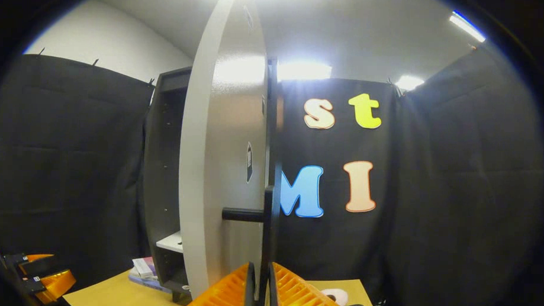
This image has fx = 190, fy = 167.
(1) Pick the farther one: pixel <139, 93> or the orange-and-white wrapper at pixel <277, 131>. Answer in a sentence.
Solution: I don't see the orange-and-white wrapper anywhere in the frame.
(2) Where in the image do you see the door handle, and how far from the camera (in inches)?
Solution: <267, 222>, 4.4 inches
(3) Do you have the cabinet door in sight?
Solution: Yes
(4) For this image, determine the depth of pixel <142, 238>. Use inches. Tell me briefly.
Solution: 31.4 inches.
